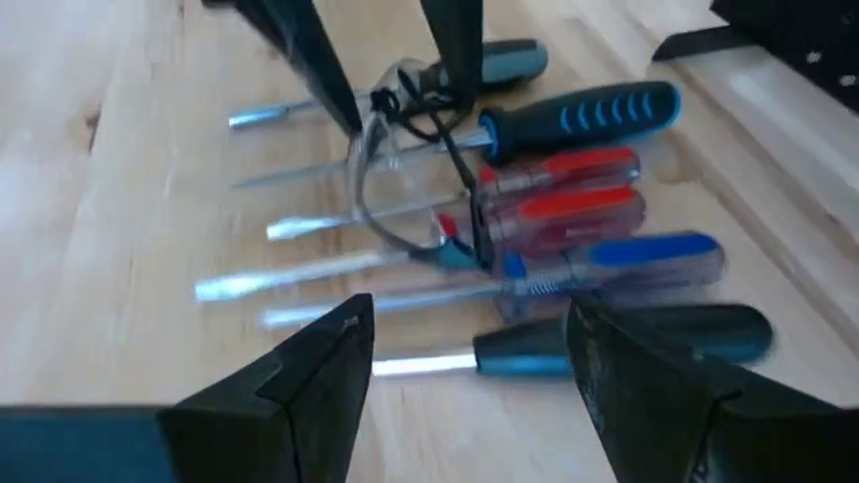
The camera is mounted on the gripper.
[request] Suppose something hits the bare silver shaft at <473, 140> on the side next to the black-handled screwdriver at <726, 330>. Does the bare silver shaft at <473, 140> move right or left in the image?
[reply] left
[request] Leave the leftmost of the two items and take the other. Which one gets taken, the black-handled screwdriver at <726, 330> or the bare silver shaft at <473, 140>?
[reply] the black-handled screwdriver
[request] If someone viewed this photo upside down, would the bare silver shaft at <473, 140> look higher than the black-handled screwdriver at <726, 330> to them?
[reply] no
